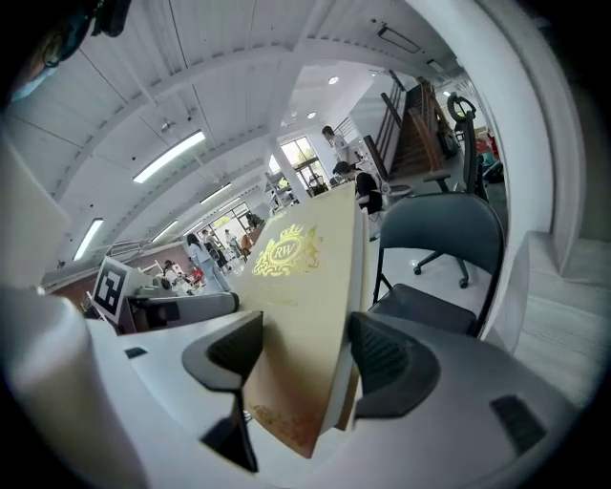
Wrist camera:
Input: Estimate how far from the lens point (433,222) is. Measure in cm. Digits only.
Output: 33.9
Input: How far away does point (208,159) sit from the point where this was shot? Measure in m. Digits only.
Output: 2.426
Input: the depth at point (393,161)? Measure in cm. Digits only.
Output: 308.0
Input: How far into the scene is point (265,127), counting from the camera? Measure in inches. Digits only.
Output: 104.7
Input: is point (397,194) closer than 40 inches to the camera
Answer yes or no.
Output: No.
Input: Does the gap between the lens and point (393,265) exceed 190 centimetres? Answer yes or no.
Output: No.
